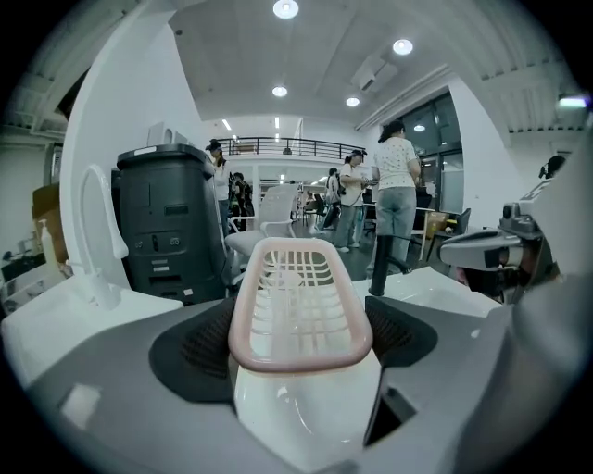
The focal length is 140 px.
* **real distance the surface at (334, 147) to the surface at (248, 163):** 387 cm
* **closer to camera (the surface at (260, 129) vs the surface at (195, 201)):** the surface at (195, 201)
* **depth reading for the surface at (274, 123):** 523 cm
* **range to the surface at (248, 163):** 497 cm
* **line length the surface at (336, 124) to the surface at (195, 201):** 730 cm
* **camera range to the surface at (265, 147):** 523 cm
